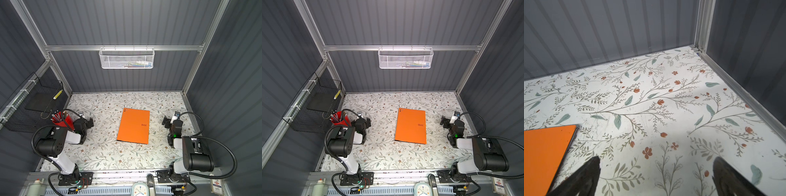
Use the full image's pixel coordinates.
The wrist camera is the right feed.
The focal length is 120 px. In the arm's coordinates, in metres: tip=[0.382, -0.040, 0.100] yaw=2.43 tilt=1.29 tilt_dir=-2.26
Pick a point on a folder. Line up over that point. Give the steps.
Folder: at (530, 157)
Where the gripper would land: (661, 189)
Offset right in the image ≈ -0.223 m
Offset up in the image ≈ 0.046 m
Image right, in the arm's axes = (cos(yaw), sin(yaw)) = (cos(2.43), sin(2.43)) = (-0.757, 0.653)
Image up, in the arm's axes = (-sin(yaw), cos(yaw)) = (-0.653, -0.757)
Move = offset right × image right + offset up × image up = -0.223 × (-0.757, 0.653) + 0.046 × (-0.653, -0.757) = (0.139, -0.180) m
Target = tip + move = (0.382, -0.040) + (0.139, -0.180) = (0.521, -0.220) m
Distance to move = √(0.139² + (-0.180)²) = 0.227 m
Lined up already (within 0.02 m)? 0.227 ≥ 0.02, so no
